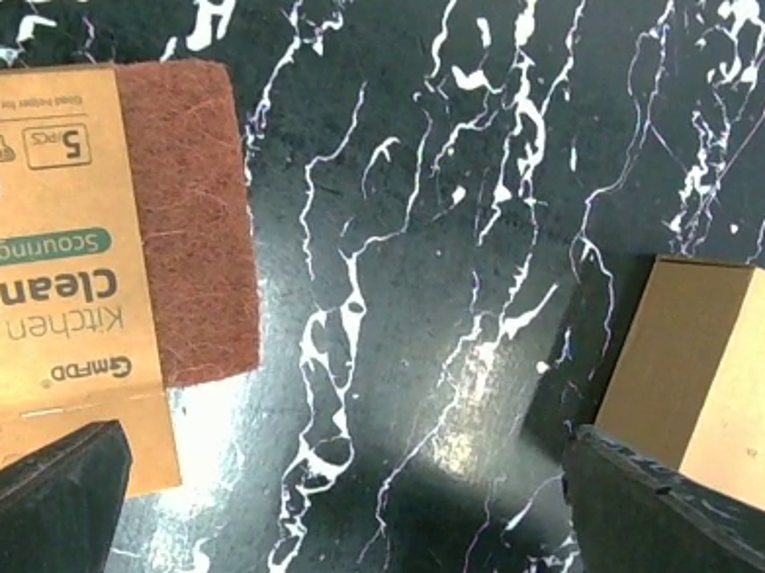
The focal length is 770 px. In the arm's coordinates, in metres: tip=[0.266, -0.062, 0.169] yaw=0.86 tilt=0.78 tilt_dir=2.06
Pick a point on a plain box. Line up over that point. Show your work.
Plain box: pixel (746, 384)
Spot straight below the gripper: (231, 350)
Error right in the image ≈ 0.216 m
Error up in the image ≈ -0.023 m
Image right, in the arm's axes = (cos(yaw), sin(yaw)) = (cos(0.86), sin(0.86)) = (0.652, 0.758)
Image up, in the arm's axes = (-sin(yaw), cos(yaw)) = (-0.758, 0.652)
Move = error right × image right + error up × image up = 0.216 × (0.652, 0.758) + (-0.023) × (-0.758, 0.652) = (0.158, 0.149) m
Target = tip + move = (0.266, -0.062) + (0.158, 0.149) = (0.424, 0.087) m
Length of the move = √(0.158² + 0.149²) = 0.217 m
Lined up to begin with (within 0.02 m)? 0.217 ≥ 0.02, so no
